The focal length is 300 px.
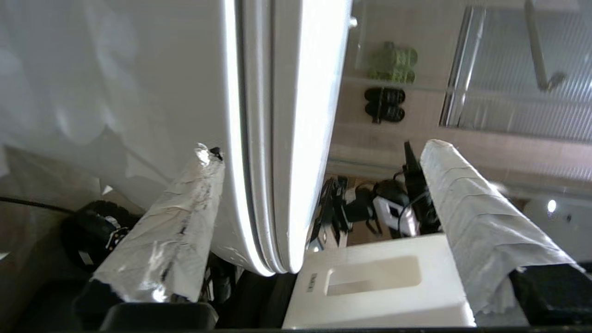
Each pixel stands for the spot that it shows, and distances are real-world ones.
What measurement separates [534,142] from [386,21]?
1.075 metres

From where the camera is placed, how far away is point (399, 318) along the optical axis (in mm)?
387

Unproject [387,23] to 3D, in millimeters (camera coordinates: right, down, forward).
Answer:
(462, -760, 1561)

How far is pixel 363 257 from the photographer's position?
0.507 meters

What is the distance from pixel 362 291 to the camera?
445 mm

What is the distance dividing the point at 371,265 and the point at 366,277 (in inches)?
0.98

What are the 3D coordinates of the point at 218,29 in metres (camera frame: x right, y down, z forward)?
(-0.044, -0.077, 0.164)

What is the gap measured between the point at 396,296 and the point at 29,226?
0.570m

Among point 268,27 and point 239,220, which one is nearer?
point 268,27

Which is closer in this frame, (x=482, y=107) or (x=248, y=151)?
(x=248, y=151)

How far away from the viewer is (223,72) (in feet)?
0.588

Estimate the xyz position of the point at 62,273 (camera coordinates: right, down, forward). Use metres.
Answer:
(-0.416, 0.182, 0.519)

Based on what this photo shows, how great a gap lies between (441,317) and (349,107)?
1497 millimetres

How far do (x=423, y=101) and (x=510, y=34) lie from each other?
50.6 cm

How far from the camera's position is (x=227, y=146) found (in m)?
0.207

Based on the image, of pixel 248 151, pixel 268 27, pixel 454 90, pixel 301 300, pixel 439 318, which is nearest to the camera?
pixel 268 27

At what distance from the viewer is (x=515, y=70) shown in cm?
156.4

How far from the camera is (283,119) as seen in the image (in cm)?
19.6

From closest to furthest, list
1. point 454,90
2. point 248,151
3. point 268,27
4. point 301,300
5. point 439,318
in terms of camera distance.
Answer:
point 268,27 → point 248,151 → point 439,318 → point 301,300 → point 454,90

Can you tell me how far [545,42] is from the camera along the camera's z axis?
59.34 inches

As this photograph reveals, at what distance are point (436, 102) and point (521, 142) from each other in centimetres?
53.9

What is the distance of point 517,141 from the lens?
1693 mm

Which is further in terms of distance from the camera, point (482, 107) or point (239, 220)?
point (482, 107)
